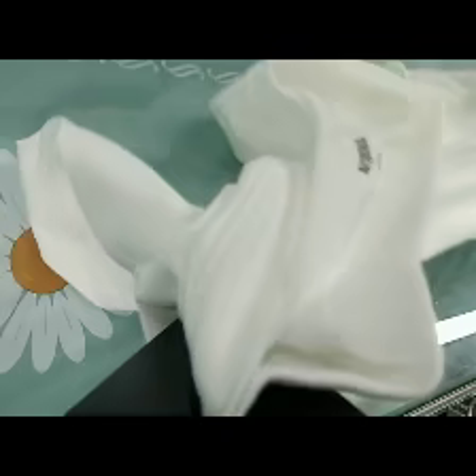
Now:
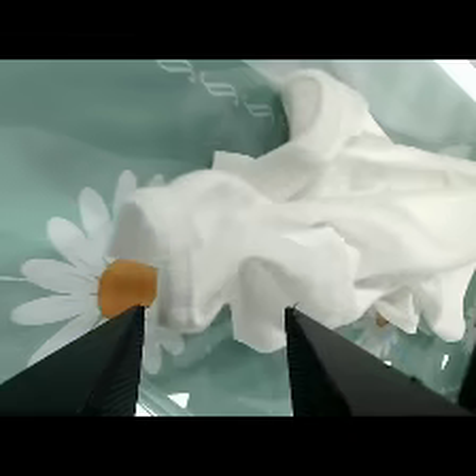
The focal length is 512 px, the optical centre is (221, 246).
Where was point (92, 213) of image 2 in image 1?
out of view
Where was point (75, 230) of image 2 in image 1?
out of view
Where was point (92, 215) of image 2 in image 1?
out of view
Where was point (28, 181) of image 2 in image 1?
out of view
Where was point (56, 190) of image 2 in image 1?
out of view
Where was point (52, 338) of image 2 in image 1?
out of view
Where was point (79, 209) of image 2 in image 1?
out of view
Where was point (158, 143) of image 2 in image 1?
[32, 118]
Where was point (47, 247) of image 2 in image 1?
out of view
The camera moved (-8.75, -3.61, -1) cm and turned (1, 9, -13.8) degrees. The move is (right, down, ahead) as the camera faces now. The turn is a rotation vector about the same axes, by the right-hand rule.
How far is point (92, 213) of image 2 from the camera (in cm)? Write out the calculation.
Same point in image 1: out of view, so can't triangulate
Depth: about 24.0 cm
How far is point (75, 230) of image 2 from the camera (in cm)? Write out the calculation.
Same point in image 1: out of view, so can't triangulate
Depth: about 23.6 cm
